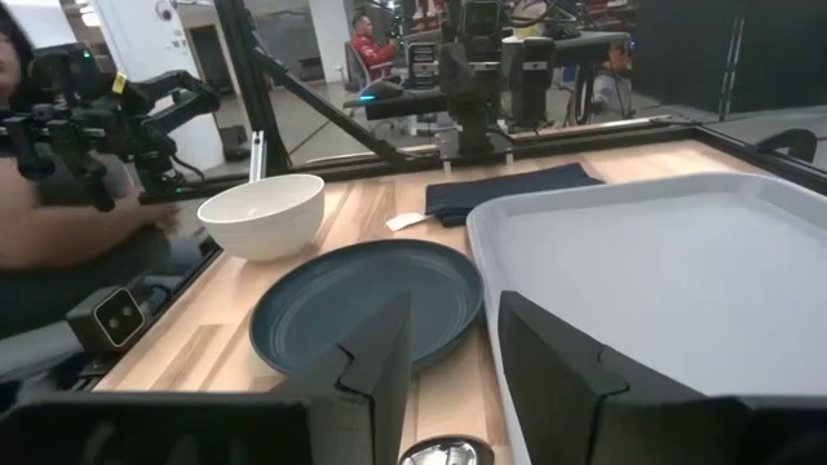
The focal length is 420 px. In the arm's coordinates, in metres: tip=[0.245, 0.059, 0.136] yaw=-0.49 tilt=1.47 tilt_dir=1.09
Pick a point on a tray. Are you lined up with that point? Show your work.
Tray: pixel (672, 271)
Going straight down, the gripper lands: below the image
Gap right in the image ≈ 0.208 m
Gap up in the image ≈ 0.237 m
Image right, in the arm's axes = (cos(yaw), sin(yaw)) = (cos(-0.49), sin(-0.49)) = (0.882, -0.471)
Image up, in the arm's axes = (-sin(yaw), cos(yaw)) = (0.471, 0.882)
Move = gap right × image right + gap up × image up = 0.208 × (0.882, -0.471) + 0.237 × (0.471, 0.882) = (0.295, 0.111) m
Goal = tip + move = (0.245, 0.059) + (0.295, 0.111) = (0.540, 0.170) m
Distance to move = √(0.295² + 0.111²) = 0.315 m
Lined up (within 0.02 m)? 0.315 ≥ 0.02, so no
